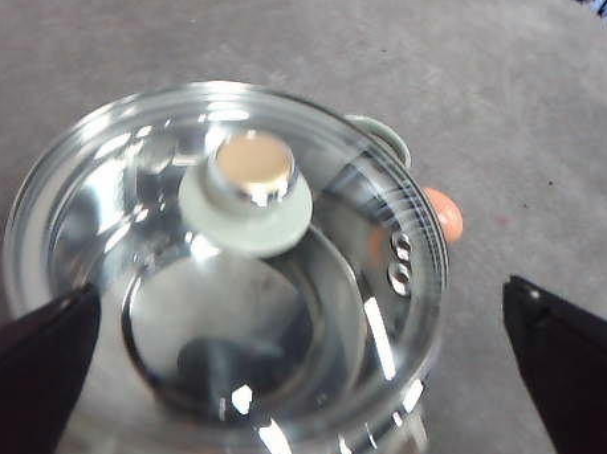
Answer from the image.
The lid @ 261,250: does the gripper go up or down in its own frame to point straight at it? Down
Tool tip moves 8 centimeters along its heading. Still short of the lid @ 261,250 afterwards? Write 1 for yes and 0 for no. 1
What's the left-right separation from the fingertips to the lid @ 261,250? Left: 2 centimeters
